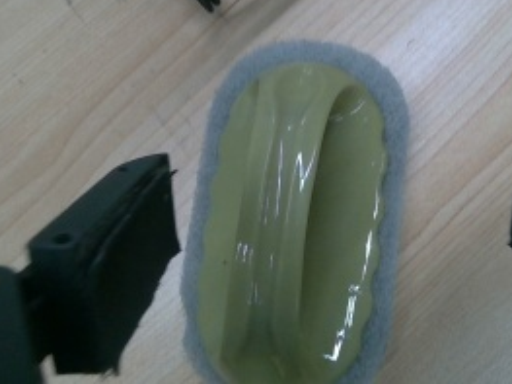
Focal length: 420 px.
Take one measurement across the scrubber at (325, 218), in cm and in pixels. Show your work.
Actual span ≈ 8.7 cm
Endpoints: (196, 204), (397, 226)
Span in the image = √((397 - 196)² + (226 - 204)²) = 202 px
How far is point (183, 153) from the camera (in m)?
0.192
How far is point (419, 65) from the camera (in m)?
0.186
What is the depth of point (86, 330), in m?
0.065
